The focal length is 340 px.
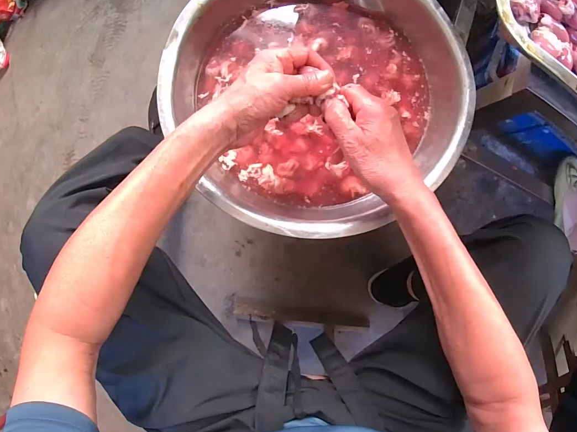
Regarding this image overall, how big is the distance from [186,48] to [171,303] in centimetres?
29.8

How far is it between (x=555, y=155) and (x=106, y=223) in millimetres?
907

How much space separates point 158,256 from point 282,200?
0.550ft

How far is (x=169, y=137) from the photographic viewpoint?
26.9 centimetres

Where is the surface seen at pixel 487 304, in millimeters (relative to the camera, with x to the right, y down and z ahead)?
(174, 78, 256)

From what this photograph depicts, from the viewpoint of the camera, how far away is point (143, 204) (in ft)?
0.838

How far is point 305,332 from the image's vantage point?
0.676 m

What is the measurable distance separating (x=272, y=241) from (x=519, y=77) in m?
0.577

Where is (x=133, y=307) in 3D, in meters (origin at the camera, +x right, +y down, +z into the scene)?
(-0.160, 0.089, 0.310)

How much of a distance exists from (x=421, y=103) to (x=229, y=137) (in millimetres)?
282

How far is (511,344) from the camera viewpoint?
242mm

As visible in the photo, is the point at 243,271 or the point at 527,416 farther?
the point at 243,271

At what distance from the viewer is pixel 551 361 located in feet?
2.218

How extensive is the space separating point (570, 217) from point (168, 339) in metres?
0.784

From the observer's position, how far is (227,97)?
0.277 metres

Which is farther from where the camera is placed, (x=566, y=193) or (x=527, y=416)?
(x=566, y=193)

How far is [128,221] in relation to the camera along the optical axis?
0.248 meters

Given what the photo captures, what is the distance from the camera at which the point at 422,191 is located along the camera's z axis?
28.1cm

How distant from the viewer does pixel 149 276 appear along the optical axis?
1.103 ft

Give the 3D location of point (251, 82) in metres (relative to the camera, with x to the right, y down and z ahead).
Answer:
(-0.035, -0.114, 0.275)
